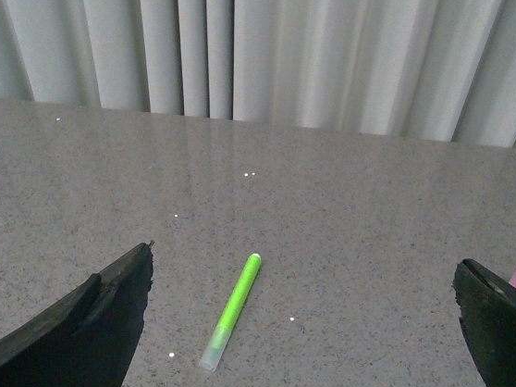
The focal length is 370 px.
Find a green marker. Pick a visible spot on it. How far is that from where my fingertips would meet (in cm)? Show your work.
Where the fingertips would meet: at (301, 258), depth ≈ 10.2 cm
Green marker: at (218, 342), depth ≈ 32.4 cm
Forward = object depth − fingertip depth = 32.4 − 10.2 = 22.2 cm
Right of the fingertips ≈ -5.3 cm
Down from the fingertips ≈ 12.1 cm
Straight-line distance = √(forward² + right² + down²) = √(22.2² + (-5.3)² + 12.1²) = 25.8 cm
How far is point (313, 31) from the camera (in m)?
0.635
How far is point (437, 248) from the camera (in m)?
0.447
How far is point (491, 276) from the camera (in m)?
0.090
